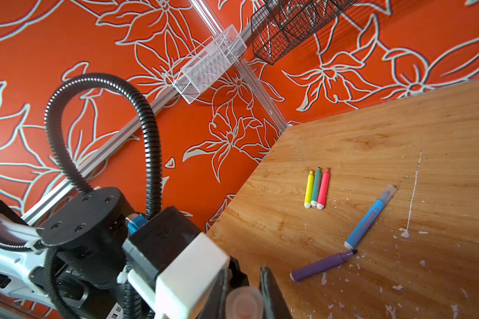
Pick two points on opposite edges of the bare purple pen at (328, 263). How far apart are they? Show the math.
Physical size ~ 12.1 cm
Edges: (290, 278), (357, 252)
Apparent size = sqrt((357 - 290)**2 + (278 - 252)**2) = 72 px
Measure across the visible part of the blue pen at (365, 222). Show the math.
Physical size ~ 13.6 cm
Edges: (347, 248), (392, 185)
Apparent size = sqrt((392 - 347)**2 + (248 - 185)**2) = 77 px
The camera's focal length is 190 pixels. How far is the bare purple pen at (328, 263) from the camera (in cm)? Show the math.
Distance from the camera = focal length * physical size / apparent size = 190 * 12.1 / 72 = 31.9 cm
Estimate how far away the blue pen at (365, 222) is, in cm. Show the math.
Distance from the camera = focal length * physical size / apparent size = 190 * 13.6 / 77 = 33.6 cm
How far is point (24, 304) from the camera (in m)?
0.509
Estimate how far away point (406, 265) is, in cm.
26.5
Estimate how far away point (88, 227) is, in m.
0.141
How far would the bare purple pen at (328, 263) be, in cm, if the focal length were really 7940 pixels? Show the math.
Distance from the camera = focal length * physical size / apparent size = 7940 * 12.1 / 72 = 1334.4 cm
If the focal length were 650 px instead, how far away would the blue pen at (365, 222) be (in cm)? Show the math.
Distance from the camera = focal length * physical size / apparent size = 650 * 13.6 / 77 = 114.8 cm
